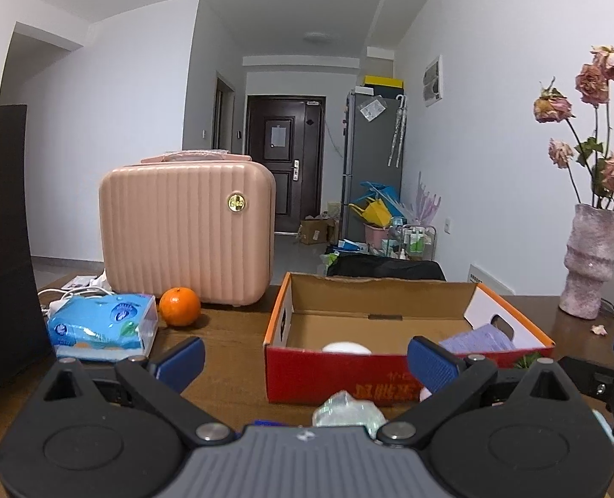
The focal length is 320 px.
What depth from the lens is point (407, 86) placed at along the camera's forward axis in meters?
2.665

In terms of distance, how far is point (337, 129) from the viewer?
14.759 feet

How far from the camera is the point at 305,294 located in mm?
500

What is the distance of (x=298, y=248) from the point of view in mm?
4111

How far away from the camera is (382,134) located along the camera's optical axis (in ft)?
9.387

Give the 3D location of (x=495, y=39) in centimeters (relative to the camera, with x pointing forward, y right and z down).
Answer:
(109.1, 90.8, -102.8)

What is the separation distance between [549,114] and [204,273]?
0.595 metres

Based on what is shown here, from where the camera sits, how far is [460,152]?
163.5 cm

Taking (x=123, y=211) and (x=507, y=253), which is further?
(x=507, y=253)

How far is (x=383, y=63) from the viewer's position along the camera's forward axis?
127.29 inches

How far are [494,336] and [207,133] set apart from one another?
3.277 metres

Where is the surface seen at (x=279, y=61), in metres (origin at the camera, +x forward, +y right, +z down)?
(3.991, -0.392, -2.703)

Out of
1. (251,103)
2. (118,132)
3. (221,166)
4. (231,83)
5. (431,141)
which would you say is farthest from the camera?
(251,103)

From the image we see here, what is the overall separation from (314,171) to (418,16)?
2.837 metres

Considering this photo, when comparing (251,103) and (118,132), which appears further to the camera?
(251,103)

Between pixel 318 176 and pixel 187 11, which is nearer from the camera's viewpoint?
pixel 187 11

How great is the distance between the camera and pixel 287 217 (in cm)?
487.1

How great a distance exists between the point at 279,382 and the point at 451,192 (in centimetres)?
181.9

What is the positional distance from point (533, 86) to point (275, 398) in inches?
53.18

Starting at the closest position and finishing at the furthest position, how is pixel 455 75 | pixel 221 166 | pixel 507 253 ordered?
pixel 221 166, pixel 507 253, pixel 455 75

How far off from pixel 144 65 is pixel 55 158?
4.482ft

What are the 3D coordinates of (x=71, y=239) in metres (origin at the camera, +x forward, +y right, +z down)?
(2.672, -2.468, -0.129)

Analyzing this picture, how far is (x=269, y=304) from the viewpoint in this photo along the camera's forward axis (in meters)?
0.541
